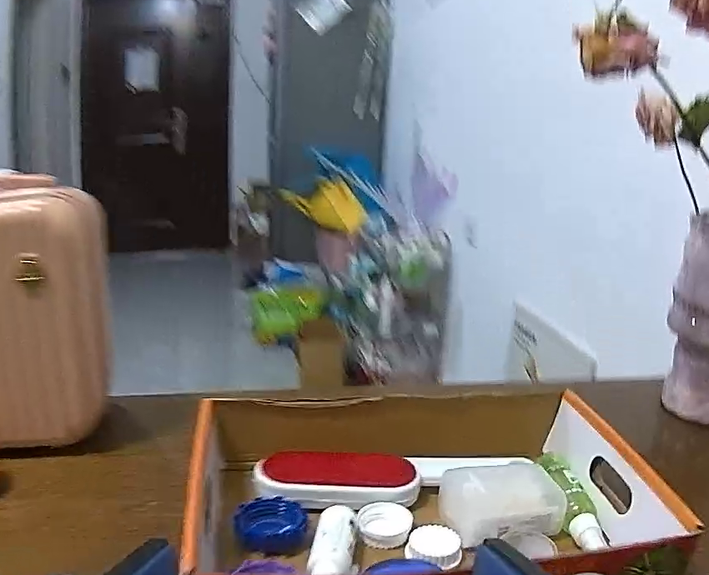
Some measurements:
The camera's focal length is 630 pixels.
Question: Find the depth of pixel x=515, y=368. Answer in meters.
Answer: 1.644 meters

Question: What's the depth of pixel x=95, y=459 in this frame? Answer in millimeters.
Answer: 526 millimeters

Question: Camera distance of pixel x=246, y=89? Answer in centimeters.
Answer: 459.5 centimeters

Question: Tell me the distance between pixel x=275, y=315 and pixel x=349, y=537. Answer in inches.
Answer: 98.7 inches

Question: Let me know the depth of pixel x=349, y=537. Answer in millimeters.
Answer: 402 millimeters

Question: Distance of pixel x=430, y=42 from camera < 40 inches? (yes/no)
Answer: no

